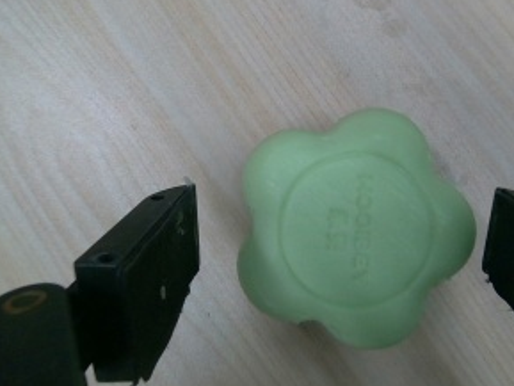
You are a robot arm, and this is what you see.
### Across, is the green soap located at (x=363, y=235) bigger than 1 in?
Yep

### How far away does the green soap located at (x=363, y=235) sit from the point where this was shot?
Roughly 9.9 cm from the viewpoint.

